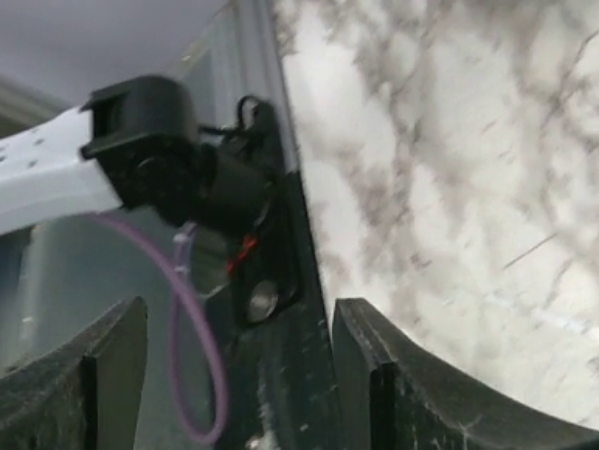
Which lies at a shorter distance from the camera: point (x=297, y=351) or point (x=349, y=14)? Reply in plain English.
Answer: For point (x=297, y=351) versus point (x=349, y=14), closer to the camera is point (x=297, y=351).
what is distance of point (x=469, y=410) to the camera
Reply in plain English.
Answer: From the lens, point (x=469, y=410) is about 0.080 m away.
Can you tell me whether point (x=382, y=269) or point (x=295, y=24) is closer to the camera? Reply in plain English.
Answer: Looking at point (x=382, y=269) and point (x=295, y=24), the camera sits closer to point (x=382, y=269).
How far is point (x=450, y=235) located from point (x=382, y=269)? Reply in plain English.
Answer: Going straight from point (x=450, y=235) to point (x=382, y=269) covers 0.051 m.
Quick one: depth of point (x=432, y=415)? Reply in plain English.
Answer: The distance between the lens and point (x=432, y=415) is 0.077 m.
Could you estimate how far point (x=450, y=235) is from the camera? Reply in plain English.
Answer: The depth of point (x=450, y=235) is 0.352 m.
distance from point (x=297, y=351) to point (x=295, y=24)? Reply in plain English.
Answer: In the real scene, point (x=297, y=351) and point (x=295, y=24) are separated by 0.302 m, point to point.
